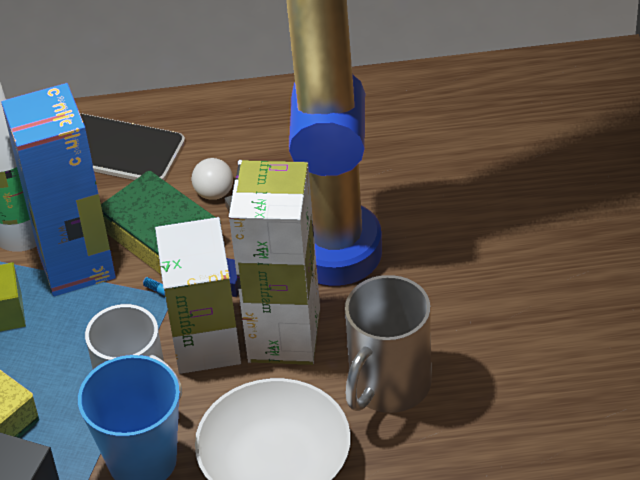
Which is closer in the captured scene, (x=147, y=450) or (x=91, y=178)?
(x=147, y=450)

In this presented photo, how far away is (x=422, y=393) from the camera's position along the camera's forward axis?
5.644 feet

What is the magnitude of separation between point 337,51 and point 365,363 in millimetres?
283

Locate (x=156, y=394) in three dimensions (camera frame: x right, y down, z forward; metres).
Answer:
(-0.148, 0.140, 1.676)

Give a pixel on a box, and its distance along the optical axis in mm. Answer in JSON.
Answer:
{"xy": [198, 295], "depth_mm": 1688}

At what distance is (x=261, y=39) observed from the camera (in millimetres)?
3032

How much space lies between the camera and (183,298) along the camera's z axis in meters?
1.688

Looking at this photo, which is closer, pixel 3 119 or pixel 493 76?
pixel 3 119

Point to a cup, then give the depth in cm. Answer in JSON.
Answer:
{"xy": [133, 408], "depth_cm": 169.4}

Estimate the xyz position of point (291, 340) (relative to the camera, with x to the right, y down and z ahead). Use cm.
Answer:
(-2.7, 9.4, 173.9)

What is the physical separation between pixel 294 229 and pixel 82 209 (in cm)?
25.1

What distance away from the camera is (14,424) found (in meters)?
1.705

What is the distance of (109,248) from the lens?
1.818 m

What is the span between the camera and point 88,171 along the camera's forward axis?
1737 mm

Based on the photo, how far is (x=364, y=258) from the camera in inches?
71.30

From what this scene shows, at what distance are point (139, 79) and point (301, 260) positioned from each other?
1.383 metres

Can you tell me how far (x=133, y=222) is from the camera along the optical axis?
185.4cm

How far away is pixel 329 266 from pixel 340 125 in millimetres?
184

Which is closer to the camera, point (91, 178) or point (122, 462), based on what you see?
point (122, 462)
